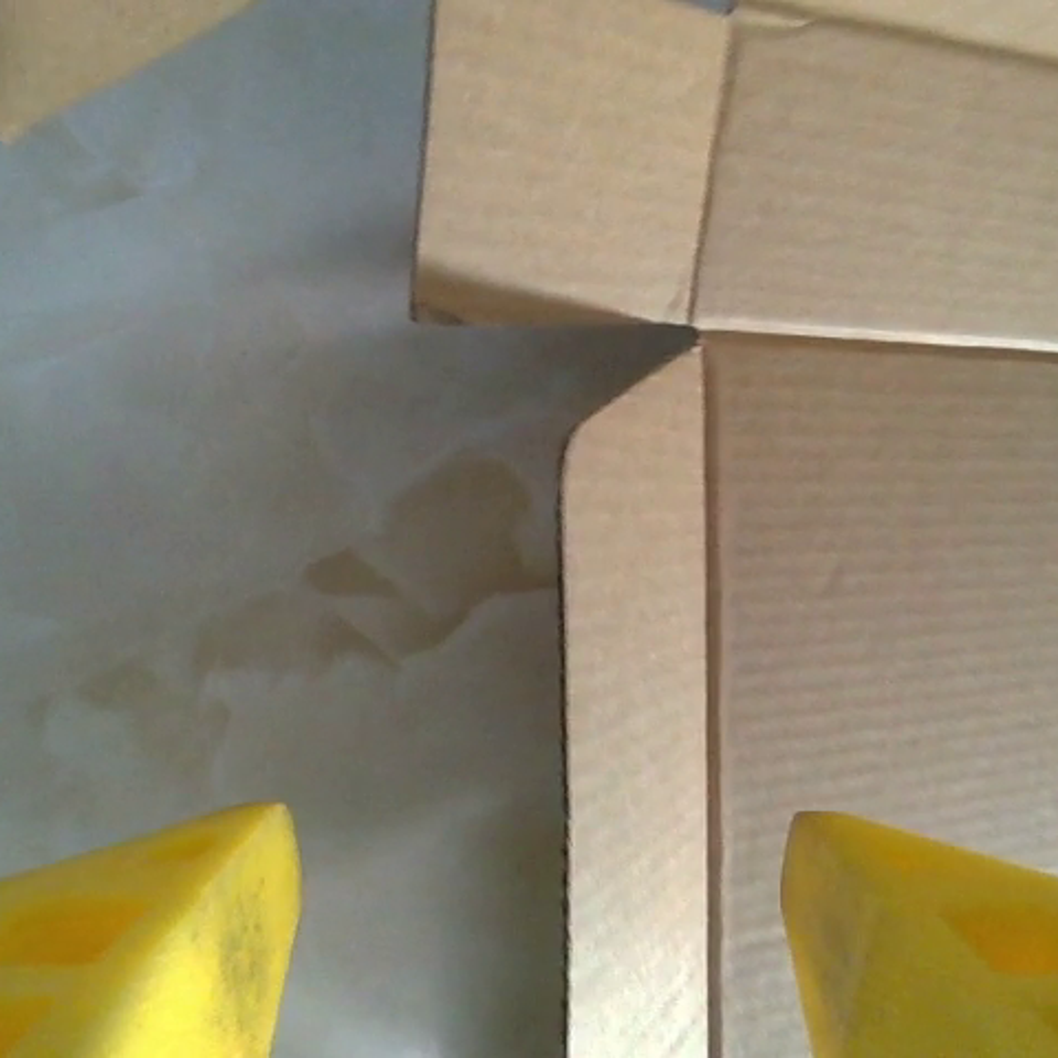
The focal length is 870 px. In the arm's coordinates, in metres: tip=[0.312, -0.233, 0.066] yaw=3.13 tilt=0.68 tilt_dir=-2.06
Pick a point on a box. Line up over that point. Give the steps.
Box: at (909, 549)
Going straight down, the gripper lands at: (432, 786)
Offset right in the picture ≈ 0.084 m
Offset up in the picture ≈ 0.040 m
Picture right, in the arm's axes = (cos(yaw), sin(yaw)) = (cos(3.13), sin(3.13)) = (-1.000, 0.012)
Picture up, in the arm's axes = (-sin(yaw), cos(yaw)) = (-0.012, -1.000)
Move = offset right · picture right + offset up · picture up = 0.084 · (-1.000, 0.012) + 0.040 · (-0.012, -1.000) = (-0.084, -0.039) m
New position = tip + move = (0.312, -0.233) + (-0.084, -0.039) = (0.228, -0.272) m
Length of the move = √((-0.084)² + (-0.039)²) = 0.093 m
Lined up to begin with (within 0.02 m)? 0.093 ≥ 0.02, so no
